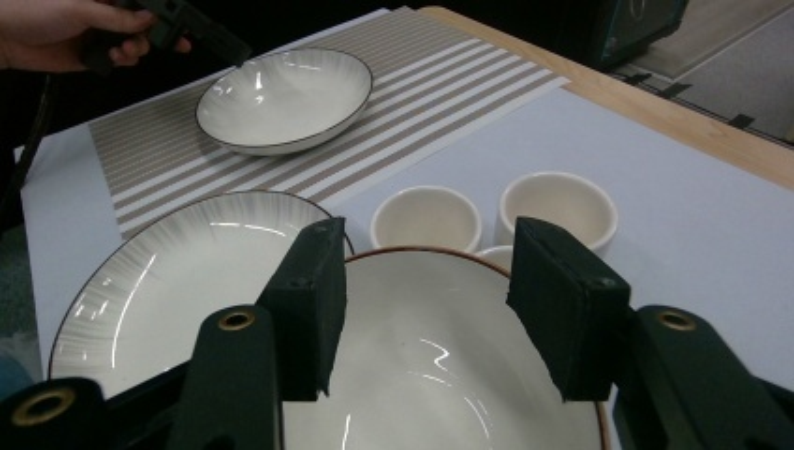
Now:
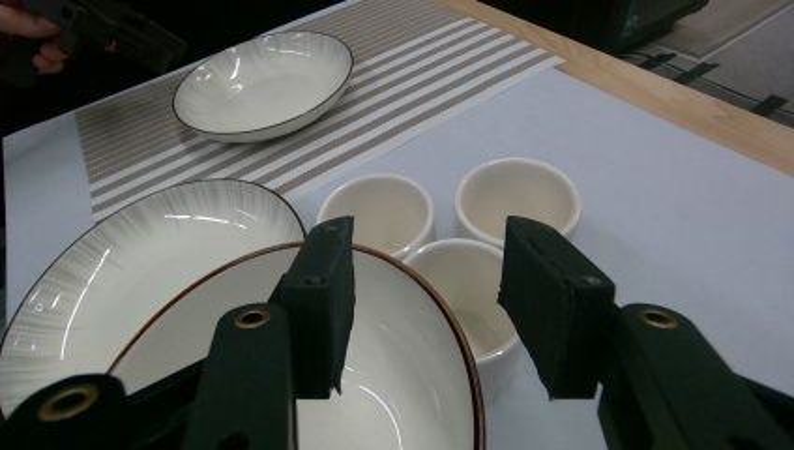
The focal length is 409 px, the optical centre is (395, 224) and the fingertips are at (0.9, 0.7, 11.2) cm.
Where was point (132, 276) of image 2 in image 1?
[171, 287]
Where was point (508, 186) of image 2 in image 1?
[546, 198]
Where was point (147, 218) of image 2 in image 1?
[183, 229]
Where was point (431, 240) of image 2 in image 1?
[483, 248]
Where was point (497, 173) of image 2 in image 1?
[535, 185]
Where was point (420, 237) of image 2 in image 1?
[472, 245]
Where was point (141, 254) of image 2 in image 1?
[179, 264]
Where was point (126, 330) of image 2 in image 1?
[171, 340]
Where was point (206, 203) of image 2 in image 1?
[242, 213]
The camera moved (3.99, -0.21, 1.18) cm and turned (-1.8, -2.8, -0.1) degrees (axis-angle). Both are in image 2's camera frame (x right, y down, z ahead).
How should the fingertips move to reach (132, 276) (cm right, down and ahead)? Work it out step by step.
Same point in image 1: (171, 287)
Lens distortion: small
With the camera's turn undone = (171, 287) rotated by (1.8, 2.8, 0.1) degrees = (197, 272)
Parallax in x = 197 - 132 = 65 px
Pixels from centre = 197 - 395 = -198 px
Depth = (focal length · move right - pixels from centre · move ahead) / parallax = (409 · 3.99 - (-198) · 1.18) / 65 = (1631.91 - (-233.64)) / 65 = 1865.55 / 65 = 28.7 cm
Right of the camera ≈ -18.7 cm
Down from the camera ≈ 3.6 cm
From the fingertips = (right, down, depth) - fingertips = (-18.7, 3.6, 28.7) - (0.9, 0.7, 11.2) = (-19.6, 2.9, 17.5) cm
Is that point where the fingertips would close? no
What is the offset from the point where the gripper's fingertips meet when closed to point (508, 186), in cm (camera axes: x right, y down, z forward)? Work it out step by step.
Same point in image 1: (546, 198)
Lens distortion: small
With the camera's turn undone = (546, 198) rotated by (1.8, 2.8, 0.1) degrees = (570, 185)
Parallax in x = 570 - 508 = 62 px
Pixels from centre = 570 - 395 = 175 px
Depth = (focal length · move right - pixels from centre · move ahead) / parallax = (409 · 3.99 - 175 · 1.18) / 62 = (1631.91 - 206.5) / 62 = 1425.41 / 62 = 23.0 cm
Right of the camera = (x - centre x) · depth / focal length = (508 - 395) · 23.0 / 409 = 6.4 cm
Down from the camera = (y - centre y) · depth / focal length = (186 - 224) · 23.0 / 409 = -2.1 cm
From the fingertips = (right, down, depth) - fingertips = (6.4, -2.1, 23.0) - (0.9, 0.7, 11.2) = (5.5, -2.8, 11.8) cm
Is that point where the fingertips would close? no
